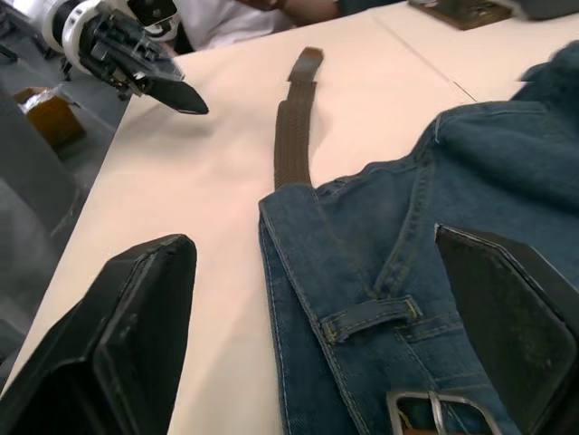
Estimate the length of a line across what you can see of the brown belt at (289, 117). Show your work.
True span ≈ 3.4 cm
Edge pixels: (276, 116), (310, 119)
Apparent span = √((310 − 276)² + (119 − 116)²) = 34 px
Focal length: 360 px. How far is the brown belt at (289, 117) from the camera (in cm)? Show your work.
Distance = focal length × true span / apparent span = 360 × 3.4 / 34 = 36.0 cm
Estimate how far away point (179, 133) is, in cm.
37.3
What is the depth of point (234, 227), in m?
0.257
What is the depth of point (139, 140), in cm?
37.7
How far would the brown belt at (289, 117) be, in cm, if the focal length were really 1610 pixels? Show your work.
Distance = focal length × true span / apparent span = 1610 × 3.4 / 34 = 161.0 cm
